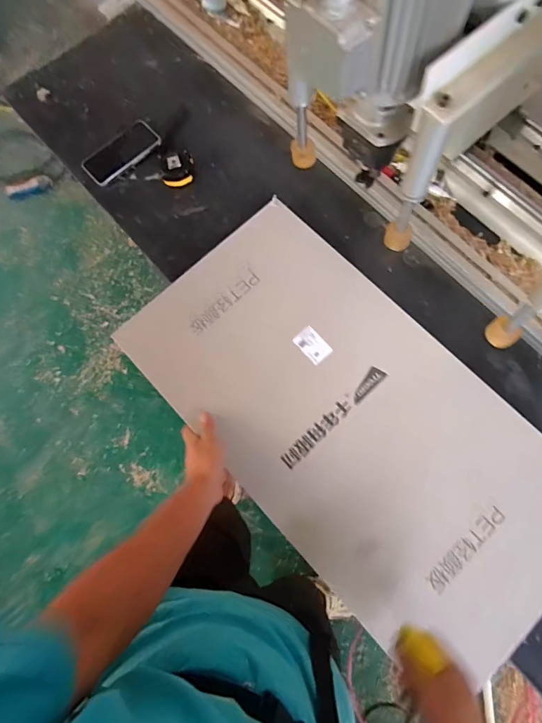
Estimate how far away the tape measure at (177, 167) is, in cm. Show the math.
Edge pixels: (177, 152), (177, 188)
Physical size across the view ≈ 7.1 cm
Size in the image = 188 - 152 = 36 px
Focal length ≈ 400 px
Depth = focal length · physical size / size in the image = 400 · 7.1 / 36 = 78.9 cm
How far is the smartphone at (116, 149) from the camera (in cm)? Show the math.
Edge pixels: (90, 177), (154, 130)
Physical size across the view ≈ 16.1 cm
Size in the image = √((154 - 90)² + (177 - 130)²) = 79 px
Depth = focal length · physical size / size in the image = 400 · 16.1 / 79 = 81.5 cm
